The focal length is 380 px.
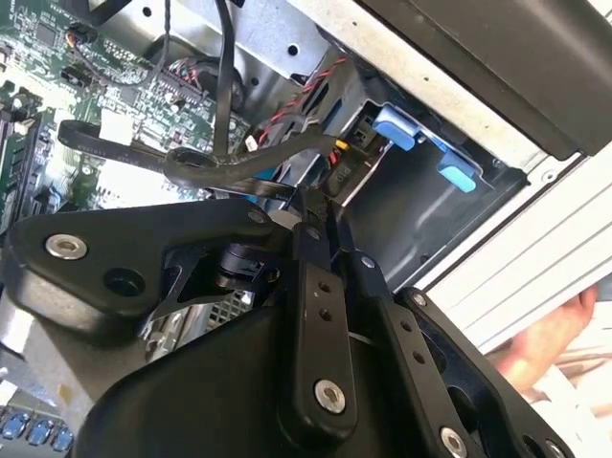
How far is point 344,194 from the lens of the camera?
159 mm

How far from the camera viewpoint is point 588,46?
0.113 m

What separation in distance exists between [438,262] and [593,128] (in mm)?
75

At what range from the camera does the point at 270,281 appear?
0.110 metres

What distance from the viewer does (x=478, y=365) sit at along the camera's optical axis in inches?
3.80

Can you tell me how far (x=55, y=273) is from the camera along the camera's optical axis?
6.3 cm

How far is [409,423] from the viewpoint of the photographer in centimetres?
6.8

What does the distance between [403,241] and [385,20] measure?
0.120 metres

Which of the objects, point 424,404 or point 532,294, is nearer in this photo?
point 424,404

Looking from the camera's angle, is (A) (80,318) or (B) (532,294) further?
(B) (532,294)

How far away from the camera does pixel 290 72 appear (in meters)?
0.185

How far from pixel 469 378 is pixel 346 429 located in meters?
0.049

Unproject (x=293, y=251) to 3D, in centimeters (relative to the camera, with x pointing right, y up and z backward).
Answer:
(-0.3, -0.6, -10.6)

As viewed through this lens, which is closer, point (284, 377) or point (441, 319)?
point (284, 377)

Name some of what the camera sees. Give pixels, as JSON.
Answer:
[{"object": "black wire connector", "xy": [343, 174]}]

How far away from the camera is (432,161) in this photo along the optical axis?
215mm

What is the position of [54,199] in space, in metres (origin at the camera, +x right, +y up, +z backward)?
(-0.213, 0.025, -0.317)

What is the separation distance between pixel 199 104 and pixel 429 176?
169mm
